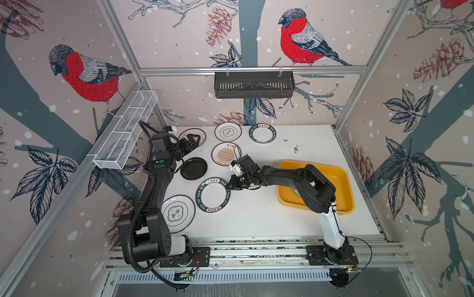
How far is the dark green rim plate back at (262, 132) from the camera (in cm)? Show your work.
Edges: (250, 127), (274, 138)
Actual size: about 17.6 cm
Apparent size = sqrt((274 - 250)^2 + (138 - 127)^2) = 26 px
Focal length: about 180 px
Distance from the camera = focal length * actual size / apparent size = 180 * 17.6 / 26 = 121.8 cm
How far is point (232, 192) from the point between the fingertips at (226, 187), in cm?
4.6
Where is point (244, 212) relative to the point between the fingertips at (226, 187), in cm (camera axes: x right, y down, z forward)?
8.9, 10.6, -5.7
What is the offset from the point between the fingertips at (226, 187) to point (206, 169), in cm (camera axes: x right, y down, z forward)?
-11.9, -8.2, 8.1
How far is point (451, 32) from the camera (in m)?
0.561
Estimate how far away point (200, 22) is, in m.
0.804
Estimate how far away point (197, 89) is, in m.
1.062
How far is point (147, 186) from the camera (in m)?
0.514
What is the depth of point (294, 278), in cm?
70.3
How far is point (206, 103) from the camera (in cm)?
112.1
